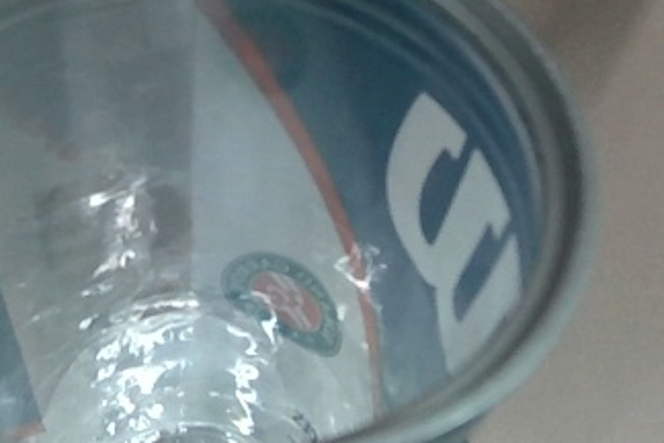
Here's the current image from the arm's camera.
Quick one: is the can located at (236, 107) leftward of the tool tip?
No.
